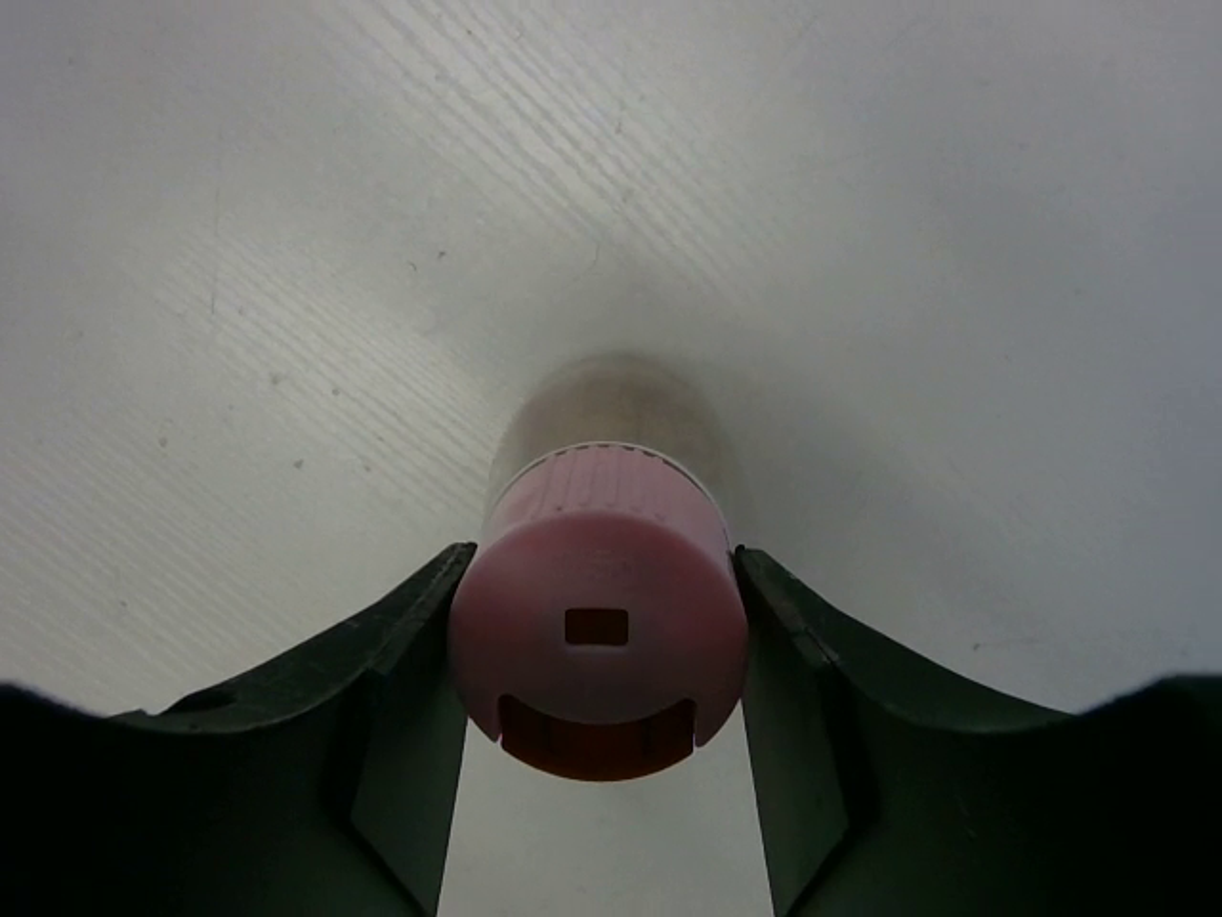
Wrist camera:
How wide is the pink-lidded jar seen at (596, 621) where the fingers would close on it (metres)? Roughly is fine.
0.04
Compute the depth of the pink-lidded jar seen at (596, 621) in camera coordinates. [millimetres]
114
